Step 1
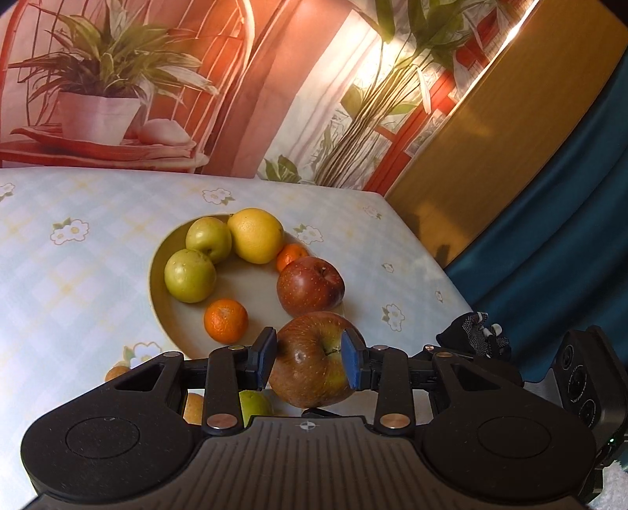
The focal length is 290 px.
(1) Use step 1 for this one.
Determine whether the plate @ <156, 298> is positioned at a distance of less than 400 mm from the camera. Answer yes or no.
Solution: yes
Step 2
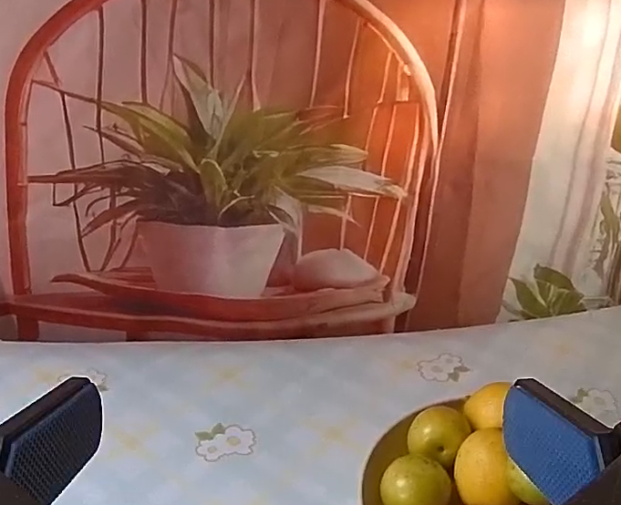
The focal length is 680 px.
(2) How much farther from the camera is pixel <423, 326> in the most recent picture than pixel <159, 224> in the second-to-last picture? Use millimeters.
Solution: 465 mm
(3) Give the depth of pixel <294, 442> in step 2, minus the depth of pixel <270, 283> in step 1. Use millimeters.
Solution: 186 mm
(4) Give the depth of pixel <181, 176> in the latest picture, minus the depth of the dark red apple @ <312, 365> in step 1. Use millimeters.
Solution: 462 mm
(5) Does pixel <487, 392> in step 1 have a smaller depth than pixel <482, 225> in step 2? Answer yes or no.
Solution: yes
